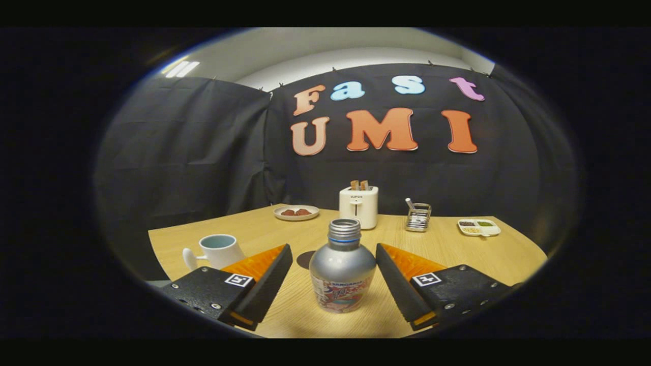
Q1. distance from camera to the desk at (457, 254)? Use cm.
A1. 27.9

Q2. which one is more distant the point at (318, 193) or the upright bottle at (342, 274)
A2. point at (318, 193)

Q3. Let me know the depth of the point at (317, 143). Use cm.
A3. 98.6

Q4. Depth of the point at (294, 191) from the viewer? Use cm.
A4. 114.8

Q5. Distance from the desk at (457, 254) to the upright bottle at (342, 274)? Use cm.
A5. 34.0

